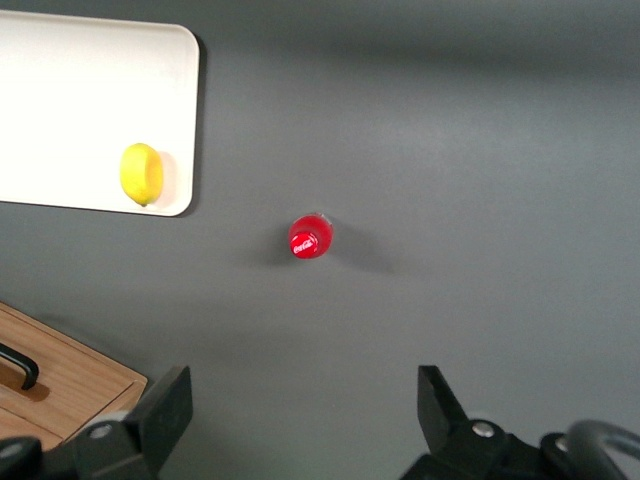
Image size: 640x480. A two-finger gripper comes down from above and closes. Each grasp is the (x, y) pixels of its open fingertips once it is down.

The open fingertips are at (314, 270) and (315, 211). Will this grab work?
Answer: Yes

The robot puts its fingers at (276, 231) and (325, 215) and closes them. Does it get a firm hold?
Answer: No

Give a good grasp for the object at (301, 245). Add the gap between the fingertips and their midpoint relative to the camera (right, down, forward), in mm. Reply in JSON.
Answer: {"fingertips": [[272, 233], [342, 246]], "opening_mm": 89, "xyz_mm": [-22, 0, 485]}

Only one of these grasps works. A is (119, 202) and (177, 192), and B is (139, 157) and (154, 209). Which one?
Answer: A

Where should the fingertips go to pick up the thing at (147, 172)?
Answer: [[114, 175], [172, 171]]

